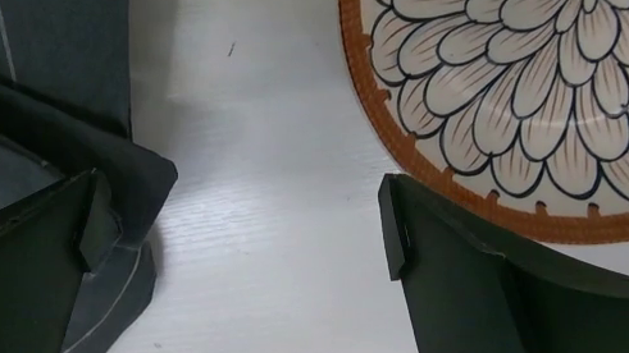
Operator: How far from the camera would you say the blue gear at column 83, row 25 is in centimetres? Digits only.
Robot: Not in view
